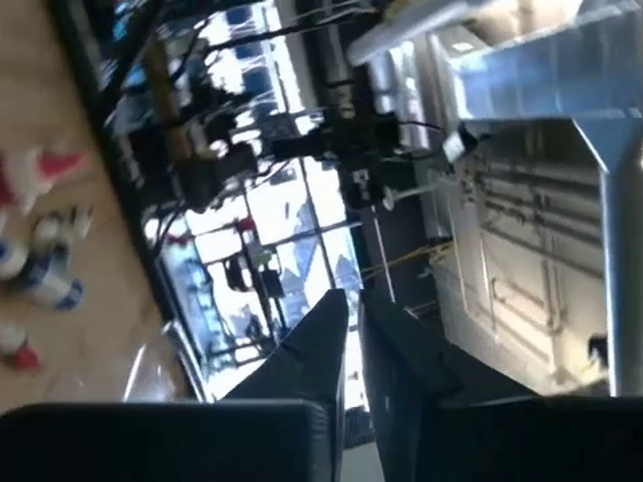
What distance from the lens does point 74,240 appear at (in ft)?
1.61

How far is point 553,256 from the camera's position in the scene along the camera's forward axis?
3374 millimetres

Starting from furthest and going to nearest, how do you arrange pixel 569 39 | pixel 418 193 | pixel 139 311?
pixel 418 193 > pixel 569 39 > pixel 139 311

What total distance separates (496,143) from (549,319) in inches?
60.45

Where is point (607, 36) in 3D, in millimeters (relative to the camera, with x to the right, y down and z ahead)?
(1135, -811, 1711)

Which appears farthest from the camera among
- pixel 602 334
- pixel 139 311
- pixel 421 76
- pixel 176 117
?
pixel 421 76

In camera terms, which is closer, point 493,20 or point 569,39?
point 569,39

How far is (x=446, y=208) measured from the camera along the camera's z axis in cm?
471.2

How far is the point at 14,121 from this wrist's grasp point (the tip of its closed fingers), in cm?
48.8

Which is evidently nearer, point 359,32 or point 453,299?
point 359,32

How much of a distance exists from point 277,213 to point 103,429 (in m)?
4.13

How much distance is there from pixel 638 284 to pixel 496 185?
185.2 centimetres

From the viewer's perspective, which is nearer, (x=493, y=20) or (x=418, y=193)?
(x=493, y=20)

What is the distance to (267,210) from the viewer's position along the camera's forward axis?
4115mm

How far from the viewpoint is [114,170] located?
2.252ft

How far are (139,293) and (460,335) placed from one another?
492.0cm

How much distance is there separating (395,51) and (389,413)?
170.40 inches

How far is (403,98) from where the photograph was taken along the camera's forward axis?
414.6 cm

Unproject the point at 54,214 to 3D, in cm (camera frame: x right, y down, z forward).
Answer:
(-28.0, -2.7, 45.4)

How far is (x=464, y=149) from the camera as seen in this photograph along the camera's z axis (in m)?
3.66

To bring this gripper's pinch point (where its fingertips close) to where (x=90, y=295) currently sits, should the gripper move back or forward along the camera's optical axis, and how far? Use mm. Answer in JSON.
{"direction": "forward", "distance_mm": 387}

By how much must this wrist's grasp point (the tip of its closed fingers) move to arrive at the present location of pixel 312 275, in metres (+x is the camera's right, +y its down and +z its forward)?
(-0.096, 0.317, 4.209)

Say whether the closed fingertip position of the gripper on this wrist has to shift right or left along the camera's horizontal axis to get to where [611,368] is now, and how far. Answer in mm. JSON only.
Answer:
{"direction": "right", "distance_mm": 1565}

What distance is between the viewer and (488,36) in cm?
334.7

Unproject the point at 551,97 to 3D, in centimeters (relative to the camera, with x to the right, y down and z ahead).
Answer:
(114.0, -71.5, 214.8)

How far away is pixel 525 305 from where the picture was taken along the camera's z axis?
3.90 meters

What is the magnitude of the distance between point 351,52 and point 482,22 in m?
1.27
